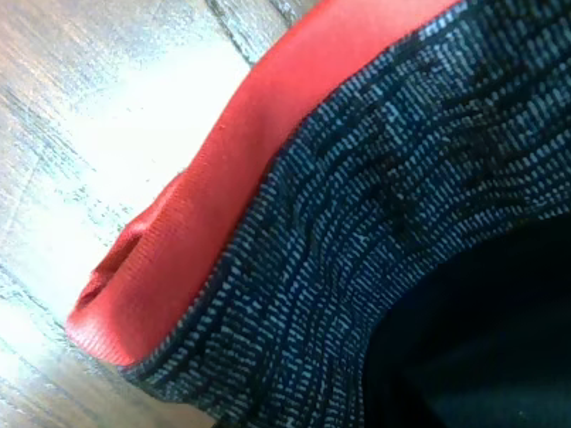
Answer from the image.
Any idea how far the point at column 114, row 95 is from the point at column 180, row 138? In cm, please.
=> 1.3 cm.
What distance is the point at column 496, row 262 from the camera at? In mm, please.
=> 84 mm.
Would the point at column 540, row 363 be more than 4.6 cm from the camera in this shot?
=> Yes.
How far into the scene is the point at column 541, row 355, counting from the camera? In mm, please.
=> 91 mm.
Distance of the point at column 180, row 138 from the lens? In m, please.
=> 0.084 m.
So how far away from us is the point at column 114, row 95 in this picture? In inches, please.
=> 3.2 in.
